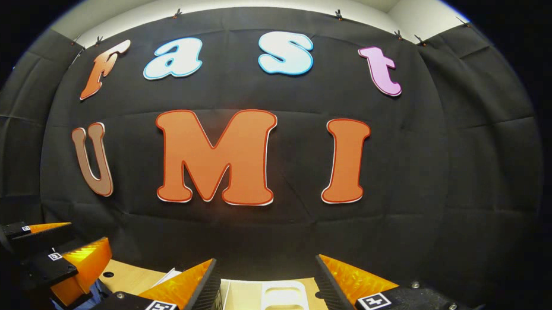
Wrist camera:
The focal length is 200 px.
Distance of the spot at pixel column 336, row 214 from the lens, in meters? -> Estimated at 0.577 meters.
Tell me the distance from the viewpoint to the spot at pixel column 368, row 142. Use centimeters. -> Roughly 59.2 centimeters.
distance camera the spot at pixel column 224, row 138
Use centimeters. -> Its depth is about 52.2 centimeters.
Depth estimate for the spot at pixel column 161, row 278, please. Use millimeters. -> The spot at pixel column 161, row 278 sits about 495 millimeters away.
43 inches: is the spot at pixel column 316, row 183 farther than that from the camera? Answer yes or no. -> no
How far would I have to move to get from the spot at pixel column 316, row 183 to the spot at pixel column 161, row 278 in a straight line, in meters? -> Somewhere around 0.727 meters.
